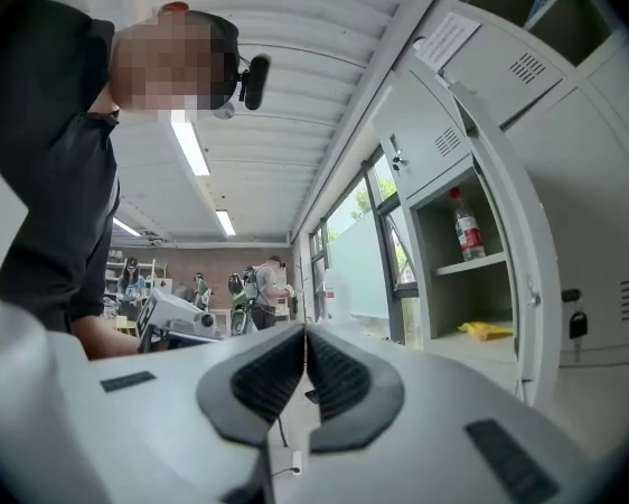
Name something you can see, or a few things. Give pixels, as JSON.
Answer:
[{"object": "door", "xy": [525, 295]}]

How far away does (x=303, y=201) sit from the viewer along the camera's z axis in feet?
10.963

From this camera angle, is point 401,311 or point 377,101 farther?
point 401,311

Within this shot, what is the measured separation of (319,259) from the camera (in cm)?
393.8

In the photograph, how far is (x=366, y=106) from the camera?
4.171 feet

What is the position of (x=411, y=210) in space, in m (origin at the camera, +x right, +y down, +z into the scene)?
(0.327, -0.140, 0.516)

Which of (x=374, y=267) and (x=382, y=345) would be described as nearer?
(x=382, y=345)

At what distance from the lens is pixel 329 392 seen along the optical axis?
0.260 ft

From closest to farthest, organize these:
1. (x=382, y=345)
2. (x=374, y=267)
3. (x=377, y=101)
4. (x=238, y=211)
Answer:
(x=382, y=345)
(x=377, y=101)
(x=374, y=267)
(x=238, y=211)

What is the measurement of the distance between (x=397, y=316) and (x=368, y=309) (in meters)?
0.616

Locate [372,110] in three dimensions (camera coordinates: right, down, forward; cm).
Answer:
(54.3, -131.5, 124.4)

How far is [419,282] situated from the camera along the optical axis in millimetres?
483

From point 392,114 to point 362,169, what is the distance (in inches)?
62.42

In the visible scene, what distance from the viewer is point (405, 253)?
1547 mm

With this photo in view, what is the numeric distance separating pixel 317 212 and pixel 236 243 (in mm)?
2535

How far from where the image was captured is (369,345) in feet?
0.253

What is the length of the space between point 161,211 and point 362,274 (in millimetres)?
4183

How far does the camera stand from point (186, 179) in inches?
86.92
